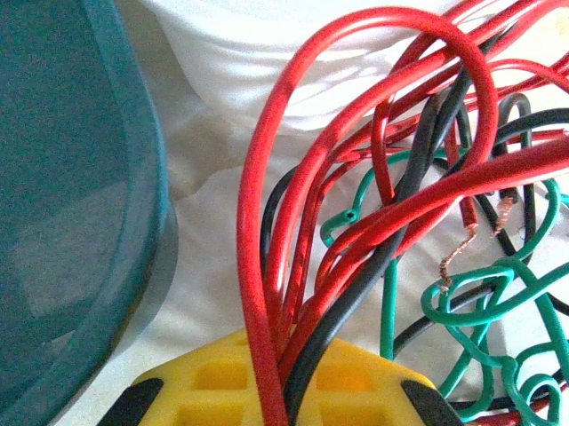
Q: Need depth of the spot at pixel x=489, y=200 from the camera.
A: 13.0 cm
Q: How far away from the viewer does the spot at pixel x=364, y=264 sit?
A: 6.5 cm
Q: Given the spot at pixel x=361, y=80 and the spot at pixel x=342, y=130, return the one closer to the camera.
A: the spot at pixel x=342, y=130
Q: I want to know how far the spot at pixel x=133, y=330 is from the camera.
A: 11.3 cm
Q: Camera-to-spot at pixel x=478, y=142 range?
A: 7.0 cm
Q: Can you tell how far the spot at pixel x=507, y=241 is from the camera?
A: 12.6 cm
